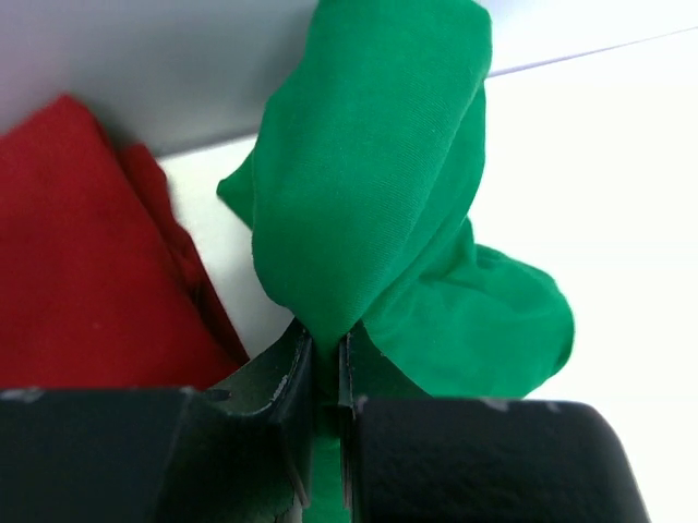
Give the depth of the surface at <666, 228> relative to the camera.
0.311 metres

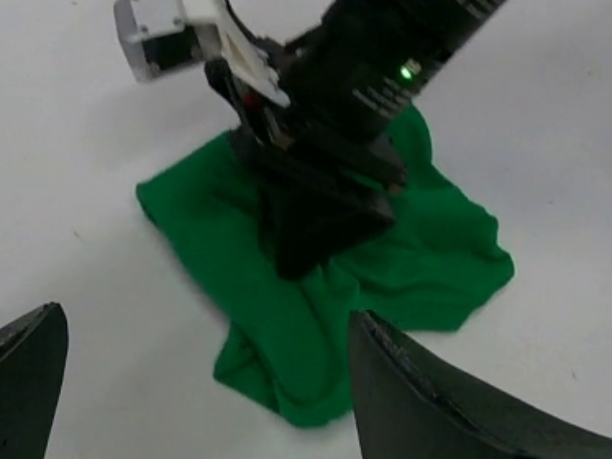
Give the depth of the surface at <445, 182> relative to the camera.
0.459 metres

